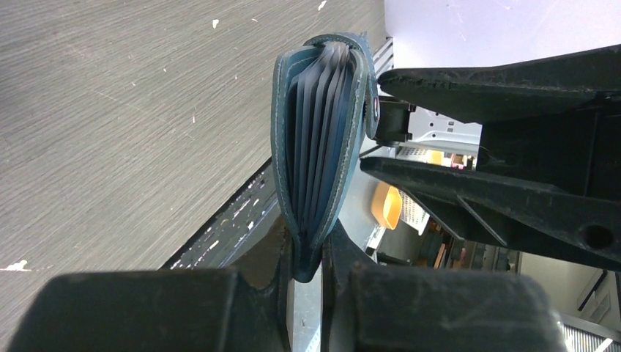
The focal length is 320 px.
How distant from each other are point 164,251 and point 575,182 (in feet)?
1.14

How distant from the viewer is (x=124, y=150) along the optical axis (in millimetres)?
281

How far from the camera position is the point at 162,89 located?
30.1 centimetres

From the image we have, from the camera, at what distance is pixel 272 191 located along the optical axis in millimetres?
483

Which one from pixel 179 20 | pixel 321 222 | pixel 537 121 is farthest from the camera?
pixel 179 20

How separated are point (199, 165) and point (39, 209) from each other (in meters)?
0.15

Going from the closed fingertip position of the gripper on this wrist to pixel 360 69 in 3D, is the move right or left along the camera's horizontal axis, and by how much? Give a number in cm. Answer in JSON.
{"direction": "right", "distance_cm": 1.9}

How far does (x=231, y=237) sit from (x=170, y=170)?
0.449 ft

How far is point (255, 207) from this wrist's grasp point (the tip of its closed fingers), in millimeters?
317

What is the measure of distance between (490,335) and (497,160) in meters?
0.15

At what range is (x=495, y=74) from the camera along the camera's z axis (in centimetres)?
12.1

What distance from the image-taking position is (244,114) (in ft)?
1.32

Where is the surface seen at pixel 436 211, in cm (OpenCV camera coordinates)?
(6.2, 1.6, 15.5)

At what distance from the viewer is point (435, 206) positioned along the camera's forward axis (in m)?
0.15

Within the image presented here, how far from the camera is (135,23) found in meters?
0.27

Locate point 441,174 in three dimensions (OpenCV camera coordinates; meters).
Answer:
(0.051, -0.001, 0.123)

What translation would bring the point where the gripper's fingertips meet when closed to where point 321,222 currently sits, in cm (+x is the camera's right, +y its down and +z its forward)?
(0.6, -0.3, -4.7)

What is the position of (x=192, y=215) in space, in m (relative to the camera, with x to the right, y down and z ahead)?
(-0.135, 0.044, 0.362)

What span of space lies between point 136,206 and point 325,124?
0.874ft

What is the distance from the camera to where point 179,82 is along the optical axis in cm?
31.6

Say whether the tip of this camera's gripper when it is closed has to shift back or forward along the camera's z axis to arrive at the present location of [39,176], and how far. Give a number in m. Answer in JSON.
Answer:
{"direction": "forward", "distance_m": 0.082}

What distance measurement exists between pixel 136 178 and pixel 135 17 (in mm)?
141

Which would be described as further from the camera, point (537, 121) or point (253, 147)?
point (253, 147)

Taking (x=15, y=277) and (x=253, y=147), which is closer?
(x=15, y=277)

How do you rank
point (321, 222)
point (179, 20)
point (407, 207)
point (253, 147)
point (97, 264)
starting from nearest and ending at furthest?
point (321, 222)
point (97, 264)
point (179, 20)
point (253, 147)
point (407, 207)

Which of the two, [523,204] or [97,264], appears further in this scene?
[97,264]

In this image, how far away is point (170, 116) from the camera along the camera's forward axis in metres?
0.32
